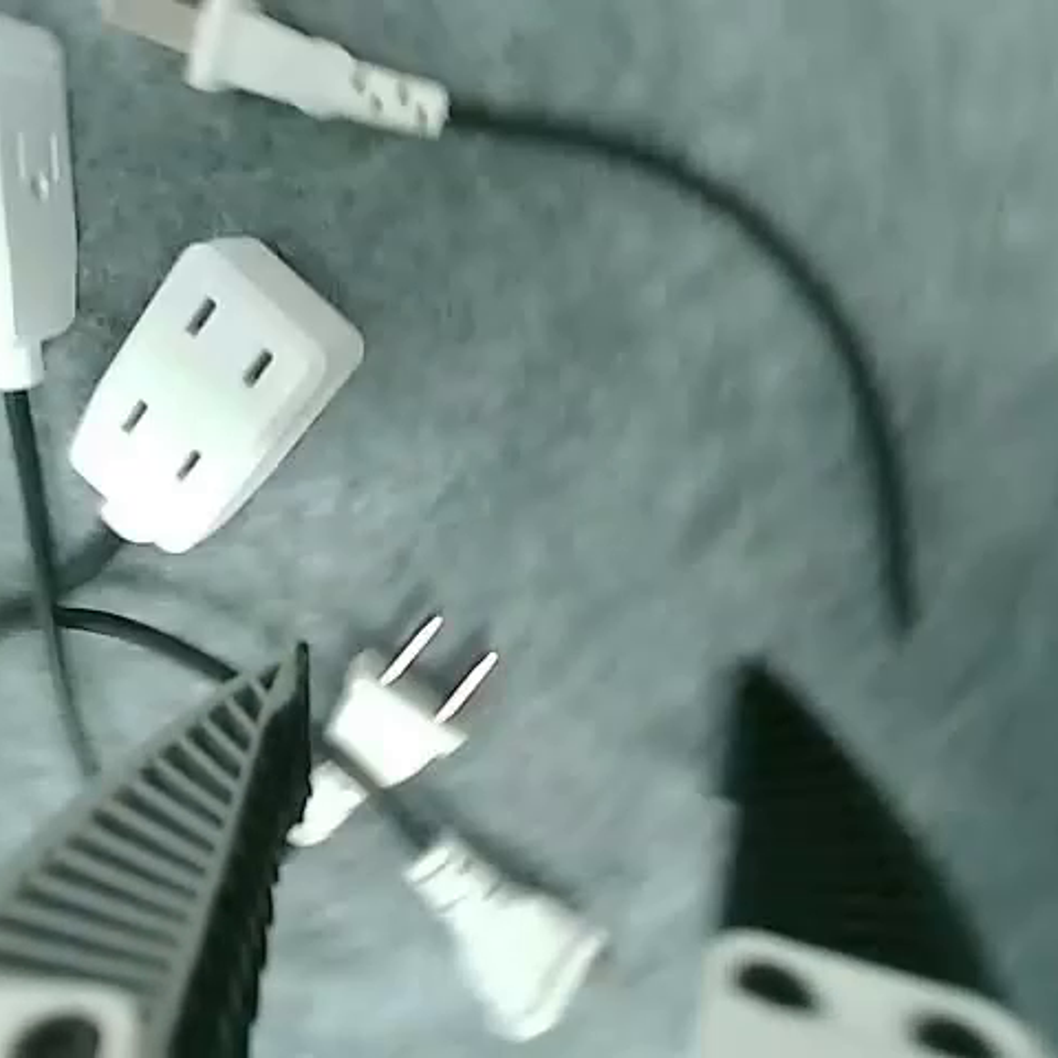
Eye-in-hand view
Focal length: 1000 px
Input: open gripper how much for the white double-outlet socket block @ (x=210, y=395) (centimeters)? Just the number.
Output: 3
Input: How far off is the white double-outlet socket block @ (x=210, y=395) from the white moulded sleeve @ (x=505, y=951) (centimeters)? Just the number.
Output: 12
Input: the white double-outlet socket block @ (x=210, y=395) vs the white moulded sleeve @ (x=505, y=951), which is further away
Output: white moulded sleeve
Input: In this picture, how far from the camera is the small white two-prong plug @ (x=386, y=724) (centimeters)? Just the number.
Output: 18
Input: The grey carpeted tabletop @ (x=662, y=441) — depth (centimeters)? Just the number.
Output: 16
